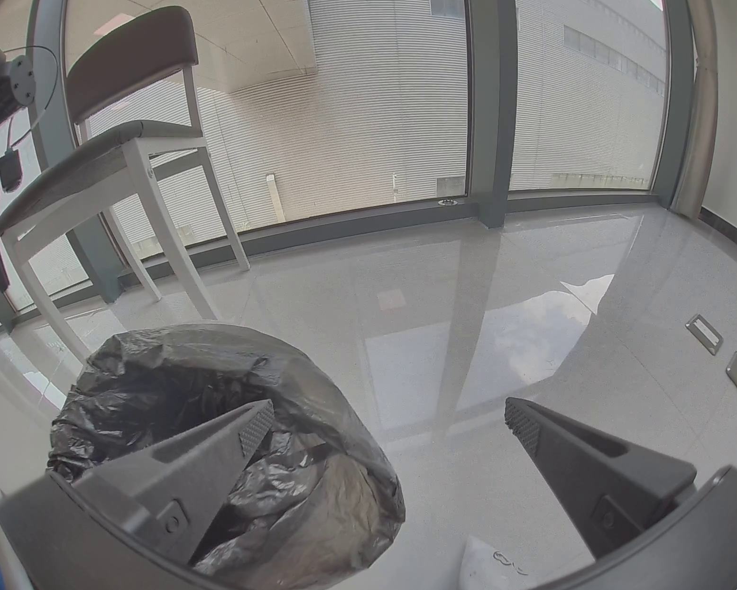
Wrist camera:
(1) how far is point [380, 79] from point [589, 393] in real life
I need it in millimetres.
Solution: About 928 mm
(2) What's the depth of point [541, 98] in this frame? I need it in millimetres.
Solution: About 612 mm
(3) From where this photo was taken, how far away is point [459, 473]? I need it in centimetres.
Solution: About 26.6 cm
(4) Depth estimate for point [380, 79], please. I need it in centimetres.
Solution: About 58.6 cm
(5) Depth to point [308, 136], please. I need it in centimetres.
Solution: About 67.1 cm
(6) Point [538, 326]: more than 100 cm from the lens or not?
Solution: No
